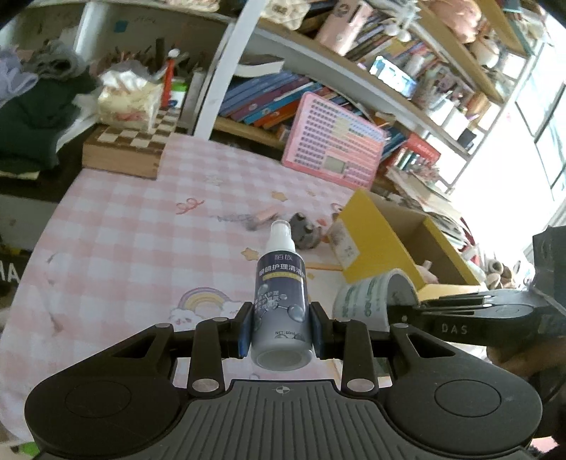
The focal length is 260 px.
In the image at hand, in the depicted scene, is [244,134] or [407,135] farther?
[407,135]

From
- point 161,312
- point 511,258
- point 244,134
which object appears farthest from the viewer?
point 511,258

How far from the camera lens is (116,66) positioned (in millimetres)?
411

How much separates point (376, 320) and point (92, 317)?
0.833 ft

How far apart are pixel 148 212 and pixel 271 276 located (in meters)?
0.277

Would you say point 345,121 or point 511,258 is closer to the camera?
point 345,121

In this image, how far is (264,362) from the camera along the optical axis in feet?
0.404

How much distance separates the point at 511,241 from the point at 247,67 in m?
2.802

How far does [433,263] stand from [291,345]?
0.512 m

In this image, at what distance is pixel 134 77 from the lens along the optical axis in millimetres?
358

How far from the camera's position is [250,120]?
663mm

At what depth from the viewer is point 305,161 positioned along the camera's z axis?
2.226 ft

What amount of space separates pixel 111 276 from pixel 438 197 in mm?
884

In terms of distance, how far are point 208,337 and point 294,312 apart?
0.170 ft

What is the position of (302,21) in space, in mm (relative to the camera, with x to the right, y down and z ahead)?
(46, -556, 482)

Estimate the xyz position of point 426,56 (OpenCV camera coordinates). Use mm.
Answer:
(449, -593, 583)

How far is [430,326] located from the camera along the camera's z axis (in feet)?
0.511

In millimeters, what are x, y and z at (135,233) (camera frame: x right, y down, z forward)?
(-192, -15, 305)

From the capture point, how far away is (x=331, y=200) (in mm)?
641

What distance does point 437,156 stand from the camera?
36.00 inches

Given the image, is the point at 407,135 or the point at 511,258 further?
the point at 511,258

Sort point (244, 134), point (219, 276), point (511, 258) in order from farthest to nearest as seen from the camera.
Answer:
point (511, 258), point (244, 134), point (219, 276)

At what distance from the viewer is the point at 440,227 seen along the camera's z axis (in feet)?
2.469
